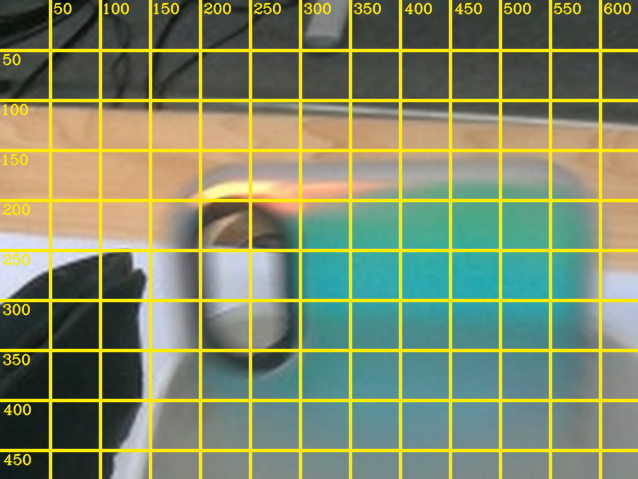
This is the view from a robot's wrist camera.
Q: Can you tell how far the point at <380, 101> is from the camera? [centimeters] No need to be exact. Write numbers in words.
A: One hundred twenty-nine centimetres
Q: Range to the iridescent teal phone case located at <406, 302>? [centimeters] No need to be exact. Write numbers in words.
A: Ten centimetres
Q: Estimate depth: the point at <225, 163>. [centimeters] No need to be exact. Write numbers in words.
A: Thirty-four centimetres
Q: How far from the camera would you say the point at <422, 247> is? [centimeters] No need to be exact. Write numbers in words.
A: Ten centimetres
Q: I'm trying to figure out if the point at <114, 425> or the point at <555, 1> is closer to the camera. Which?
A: The point at <114, 425>
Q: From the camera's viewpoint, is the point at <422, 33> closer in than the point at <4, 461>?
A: No
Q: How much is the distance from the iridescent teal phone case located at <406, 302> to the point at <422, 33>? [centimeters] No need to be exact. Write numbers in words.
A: One hundred thirty-seven centimetres
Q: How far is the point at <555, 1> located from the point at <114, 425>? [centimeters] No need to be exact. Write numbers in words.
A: One hundred fifty-one centimetres
